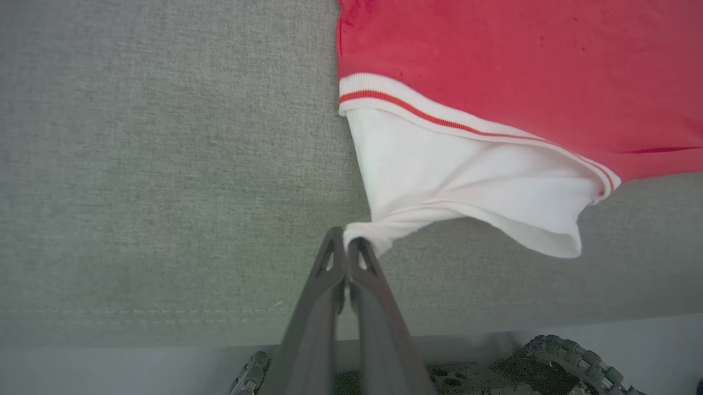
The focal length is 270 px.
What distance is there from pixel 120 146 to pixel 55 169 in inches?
1.28

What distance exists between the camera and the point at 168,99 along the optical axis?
0.12 metres

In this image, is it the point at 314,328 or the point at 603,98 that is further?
the point at 603,98

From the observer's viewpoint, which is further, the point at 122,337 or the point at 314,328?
the point at 122,337

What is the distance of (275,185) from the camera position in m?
0.13

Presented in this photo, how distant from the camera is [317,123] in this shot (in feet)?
0.44

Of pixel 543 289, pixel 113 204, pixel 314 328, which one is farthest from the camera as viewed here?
pixel 543 289

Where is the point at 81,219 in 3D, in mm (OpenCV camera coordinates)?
(-128, 14, 121)

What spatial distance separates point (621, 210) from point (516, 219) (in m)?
0.10

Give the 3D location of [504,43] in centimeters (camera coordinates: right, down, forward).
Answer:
(8.4, -8.0, 14.3)

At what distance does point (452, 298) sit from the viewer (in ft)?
0.52

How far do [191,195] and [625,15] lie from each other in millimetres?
276

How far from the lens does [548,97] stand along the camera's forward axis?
147mm

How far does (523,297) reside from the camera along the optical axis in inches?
6.58

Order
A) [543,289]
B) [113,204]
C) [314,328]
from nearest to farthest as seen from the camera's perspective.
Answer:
[314,328] → [113,204] → [543,289]

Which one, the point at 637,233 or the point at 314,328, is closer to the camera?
the point at 314,328

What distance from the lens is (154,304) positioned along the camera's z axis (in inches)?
5.11

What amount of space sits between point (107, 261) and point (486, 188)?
0.19 meters

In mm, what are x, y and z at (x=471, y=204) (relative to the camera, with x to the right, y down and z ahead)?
(60, 8, 133)

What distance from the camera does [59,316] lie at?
12.5cm

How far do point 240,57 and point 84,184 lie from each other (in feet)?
0.31

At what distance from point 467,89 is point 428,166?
48 millimetres

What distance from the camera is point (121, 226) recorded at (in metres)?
0.12
